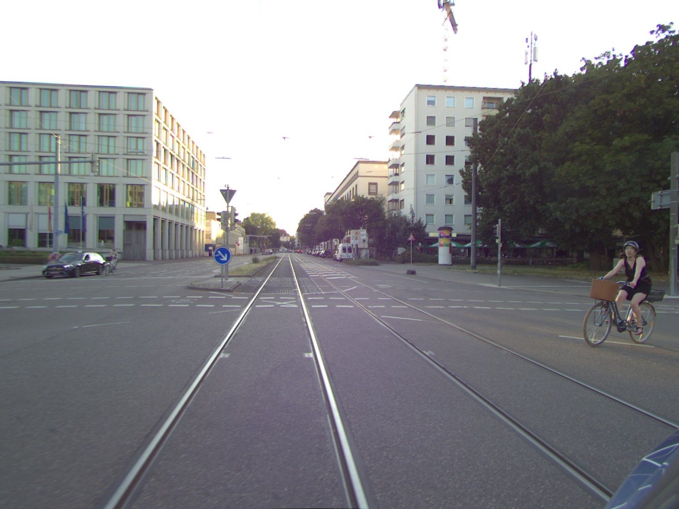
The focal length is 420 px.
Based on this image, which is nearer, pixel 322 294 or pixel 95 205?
pixel 322 294

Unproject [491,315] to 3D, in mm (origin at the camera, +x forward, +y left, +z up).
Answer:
(10109, -3557, -1382)

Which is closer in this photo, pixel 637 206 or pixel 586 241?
pixel 637 206

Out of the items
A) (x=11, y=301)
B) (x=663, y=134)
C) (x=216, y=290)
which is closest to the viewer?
(x=11, y=301)

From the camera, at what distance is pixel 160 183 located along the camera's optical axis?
59.9 meters

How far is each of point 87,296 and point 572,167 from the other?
2531 centimetres

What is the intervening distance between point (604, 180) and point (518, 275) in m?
7.28

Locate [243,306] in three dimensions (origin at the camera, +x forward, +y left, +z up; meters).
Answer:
(10.78, 2.47, -1.29)

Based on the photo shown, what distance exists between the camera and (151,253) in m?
56.2

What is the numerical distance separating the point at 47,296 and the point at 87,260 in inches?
607

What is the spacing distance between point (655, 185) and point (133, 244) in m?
55.6

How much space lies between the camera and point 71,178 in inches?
2155

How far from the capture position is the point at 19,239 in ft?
169

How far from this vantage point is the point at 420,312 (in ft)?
33.7

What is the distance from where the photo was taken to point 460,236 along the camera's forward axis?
2405 inches

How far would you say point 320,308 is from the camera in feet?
34.6

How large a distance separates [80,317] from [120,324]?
4.56 feet

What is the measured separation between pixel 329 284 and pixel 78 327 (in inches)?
444

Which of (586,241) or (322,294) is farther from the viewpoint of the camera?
(586,241)

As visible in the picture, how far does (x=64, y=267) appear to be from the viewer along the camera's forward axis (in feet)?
78.6

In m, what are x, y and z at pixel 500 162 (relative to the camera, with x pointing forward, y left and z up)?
(30.47, -11.43, 6.27)

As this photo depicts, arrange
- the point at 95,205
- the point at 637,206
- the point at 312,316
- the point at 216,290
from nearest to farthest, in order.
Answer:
1. the point at 312,316
2. the point at 216,290
3. the point at 637,206
4. the point at 95,205

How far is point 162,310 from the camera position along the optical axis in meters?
9.56
